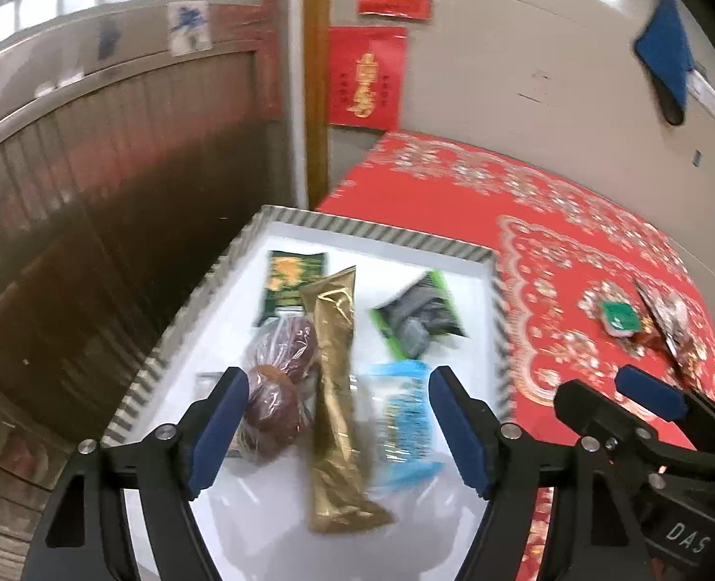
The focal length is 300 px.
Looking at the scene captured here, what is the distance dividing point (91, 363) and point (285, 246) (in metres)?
0.310

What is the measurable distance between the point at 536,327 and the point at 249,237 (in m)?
0.278

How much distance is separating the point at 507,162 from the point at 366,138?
1.121 ft

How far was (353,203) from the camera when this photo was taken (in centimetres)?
36.2

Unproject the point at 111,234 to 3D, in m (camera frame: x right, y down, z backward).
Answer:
(-0.298, -0.070, -0.271)

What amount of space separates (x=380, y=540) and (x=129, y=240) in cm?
41.1

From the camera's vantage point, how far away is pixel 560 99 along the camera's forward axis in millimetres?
453

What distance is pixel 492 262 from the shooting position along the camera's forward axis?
0.255 meters

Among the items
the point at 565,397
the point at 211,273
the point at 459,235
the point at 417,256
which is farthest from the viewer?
the point at 459,235

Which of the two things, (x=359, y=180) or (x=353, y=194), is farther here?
(x=359, y=180)

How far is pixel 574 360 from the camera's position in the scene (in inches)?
8.70

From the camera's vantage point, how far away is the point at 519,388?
7.96 inches

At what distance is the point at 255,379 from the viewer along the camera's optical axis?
0.122 meters

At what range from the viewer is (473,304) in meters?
0.255

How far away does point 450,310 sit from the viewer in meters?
0.208

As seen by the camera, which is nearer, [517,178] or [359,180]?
[359,180]

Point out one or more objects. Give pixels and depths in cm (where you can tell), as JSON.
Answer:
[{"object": "wooden shutter wall", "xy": [84, 215], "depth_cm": 22.4}, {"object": "long gold packet", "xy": [335, 410], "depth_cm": 15.0}, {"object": "black-and-green packet", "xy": [418, 318], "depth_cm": 20.3}, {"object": "dark green packet", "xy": [291, 284]}]

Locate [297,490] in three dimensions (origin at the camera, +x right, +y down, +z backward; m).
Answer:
(-0.033, 0.115, -0.144)
